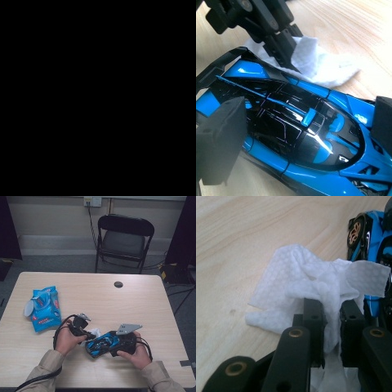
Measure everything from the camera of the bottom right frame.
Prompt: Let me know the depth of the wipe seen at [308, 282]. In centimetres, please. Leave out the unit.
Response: 9.4

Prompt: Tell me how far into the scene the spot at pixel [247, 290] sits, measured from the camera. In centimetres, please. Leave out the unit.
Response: 11.0

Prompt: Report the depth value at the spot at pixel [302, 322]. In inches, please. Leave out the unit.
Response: 3.1

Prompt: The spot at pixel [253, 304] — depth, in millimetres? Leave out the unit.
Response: 101

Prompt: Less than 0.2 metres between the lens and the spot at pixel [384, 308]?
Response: Yes

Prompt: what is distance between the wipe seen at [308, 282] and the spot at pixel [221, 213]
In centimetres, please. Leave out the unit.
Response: 8.0

